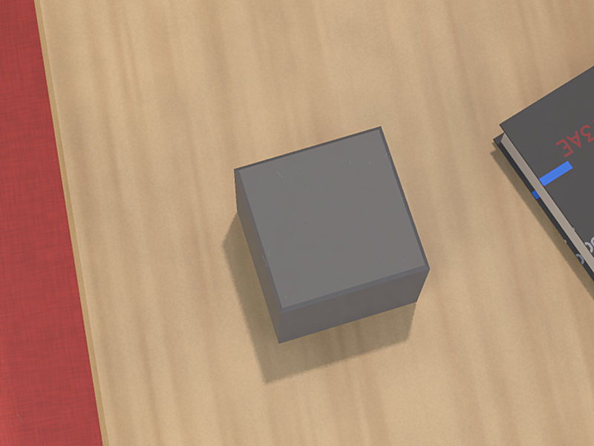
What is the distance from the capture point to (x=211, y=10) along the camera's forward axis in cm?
52.2

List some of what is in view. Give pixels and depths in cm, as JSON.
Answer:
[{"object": "block", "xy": [330, 234], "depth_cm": 45.5}]

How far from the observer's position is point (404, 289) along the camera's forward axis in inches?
18.52

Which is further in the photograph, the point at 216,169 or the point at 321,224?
the point at 216,169

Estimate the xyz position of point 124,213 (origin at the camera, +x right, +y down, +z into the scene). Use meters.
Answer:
(-0.055, -0.003, 0.502)

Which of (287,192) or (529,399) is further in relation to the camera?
(529,399)

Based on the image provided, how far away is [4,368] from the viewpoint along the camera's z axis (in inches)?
44.28

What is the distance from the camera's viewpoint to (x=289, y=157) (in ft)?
1.51

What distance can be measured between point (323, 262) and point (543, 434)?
93 mm

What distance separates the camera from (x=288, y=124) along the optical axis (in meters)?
0.51

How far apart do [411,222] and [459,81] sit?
7.8 centimetres

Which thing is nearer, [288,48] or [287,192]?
[287,192]

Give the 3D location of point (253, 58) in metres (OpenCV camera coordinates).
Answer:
(-0.014, -0.054, 0.517)

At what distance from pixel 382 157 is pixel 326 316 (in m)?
0.05

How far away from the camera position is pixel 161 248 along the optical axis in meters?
0.50

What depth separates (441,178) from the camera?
507 millimetres

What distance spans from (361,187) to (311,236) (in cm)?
2.1

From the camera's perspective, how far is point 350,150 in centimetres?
46.2
